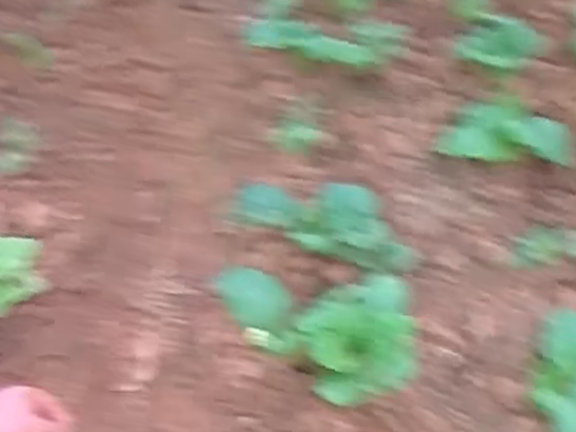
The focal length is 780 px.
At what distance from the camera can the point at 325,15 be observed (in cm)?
184.9

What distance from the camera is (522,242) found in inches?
58.80

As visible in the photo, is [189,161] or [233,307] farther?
[189,161]

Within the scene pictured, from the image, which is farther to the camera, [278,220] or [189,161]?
[189,161]

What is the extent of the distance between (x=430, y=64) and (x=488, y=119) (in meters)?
0.245

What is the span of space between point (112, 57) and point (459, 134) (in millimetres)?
870

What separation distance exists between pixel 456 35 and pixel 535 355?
799mm

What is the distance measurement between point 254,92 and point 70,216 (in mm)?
532

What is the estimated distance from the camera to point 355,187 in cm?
156.8

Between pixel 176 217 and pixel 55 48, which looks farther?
pixel 55 48

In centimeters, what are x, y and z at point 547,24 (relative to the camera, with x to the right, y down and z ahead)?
(62.4, -46.1, 183.6)

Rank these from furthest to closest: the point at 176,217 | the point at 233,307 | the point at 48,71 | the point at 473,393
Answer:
the point at 48,71
the point at 176,217
the point at 233,307
the point at 473,393

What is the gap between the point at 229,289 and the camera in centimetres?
148.4

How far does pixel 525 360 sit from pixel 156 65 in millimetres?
1133

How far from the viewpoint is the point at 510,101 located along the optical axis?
63.74 inches

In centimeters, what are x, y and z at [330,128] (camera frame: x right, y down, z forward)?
(9.3, -19.3, 170.4)

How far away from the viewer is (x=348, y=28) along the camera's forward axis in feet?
5.904

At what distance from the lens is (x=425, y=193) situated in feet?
5.241

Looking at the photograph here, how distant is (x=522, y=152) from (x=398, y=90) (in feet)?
1.088

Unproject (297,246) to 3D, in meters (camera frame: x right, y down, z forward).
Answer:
(0.019, 0.057, 1.478)

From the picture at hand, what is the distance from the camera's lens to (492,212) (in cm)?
155.7

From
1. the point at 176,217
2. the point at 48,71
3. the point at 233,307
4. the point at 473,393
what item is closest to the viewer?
the point at 473,393

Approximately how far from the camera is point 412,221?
156.6cm
